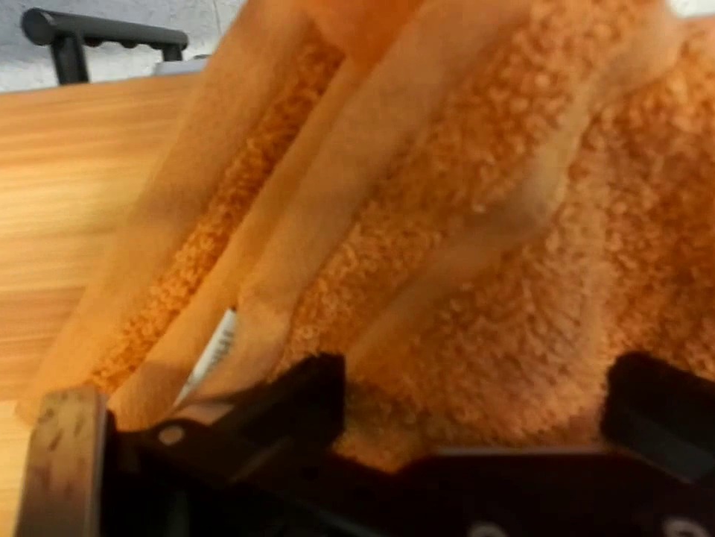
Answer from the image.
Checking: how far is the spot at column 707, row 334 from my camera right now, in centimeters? 11.2
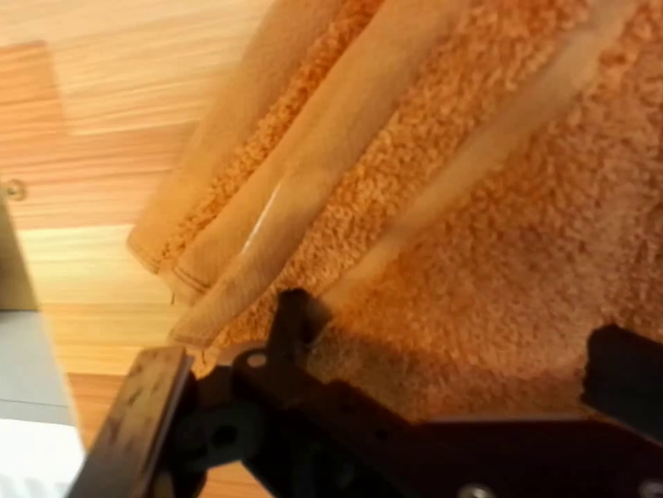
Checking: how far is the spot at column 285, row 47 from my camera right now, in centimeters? 13.7
